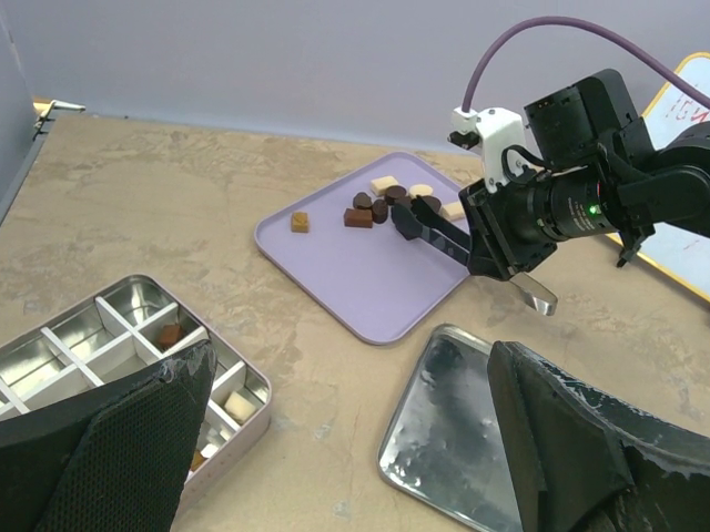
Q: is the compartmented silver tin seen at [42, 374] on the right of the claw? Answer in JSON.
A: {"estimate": false}
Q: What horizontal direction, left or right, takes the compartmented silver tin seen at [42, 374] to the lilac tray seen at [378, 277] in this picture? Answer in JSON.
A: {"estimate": "right"}
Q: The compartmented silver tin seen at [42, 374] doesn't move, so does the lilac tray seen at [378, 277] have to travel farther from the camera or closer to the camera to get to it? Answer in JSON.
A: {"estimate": "closer"}
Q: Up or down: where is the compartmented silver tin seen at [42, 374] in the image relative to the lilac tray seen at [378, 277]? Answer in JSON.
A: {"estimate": "down"}
